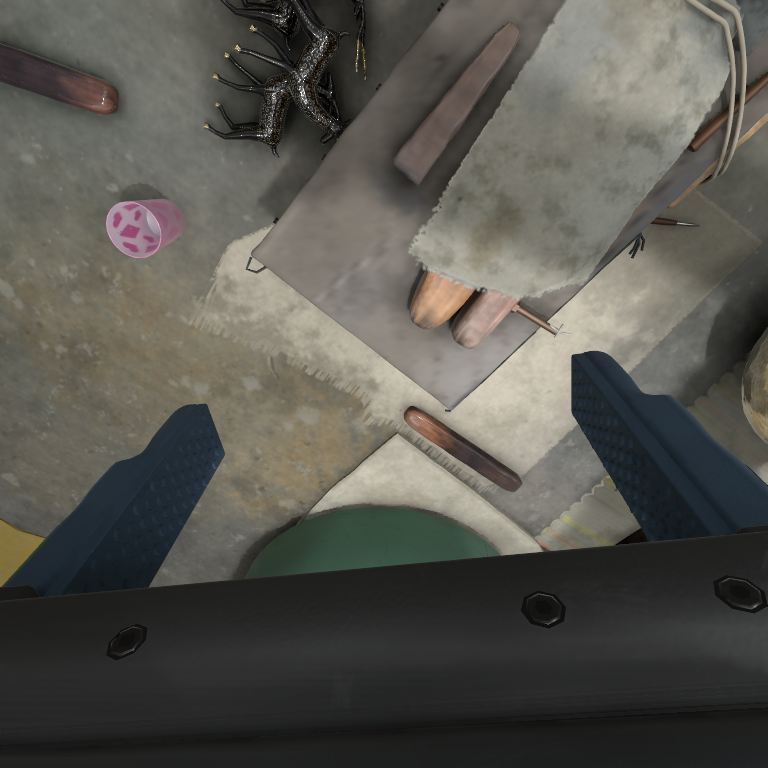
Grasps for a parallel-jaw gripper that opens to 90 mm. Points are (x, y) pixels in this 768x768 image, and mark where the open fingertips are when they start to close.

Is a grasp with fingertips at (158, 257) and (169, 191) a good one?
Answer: No

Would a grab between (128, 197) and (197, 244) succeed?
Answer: No

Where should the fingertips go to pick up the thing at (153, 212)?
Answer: [[142, 183], [183, 257]]

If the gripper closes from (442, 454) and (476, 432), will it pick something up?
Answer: Yes

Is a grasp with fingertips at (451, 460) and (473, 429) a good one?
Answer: Yes

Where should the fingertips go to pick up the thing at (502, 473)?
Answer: [[447, 460], [477, 431]]

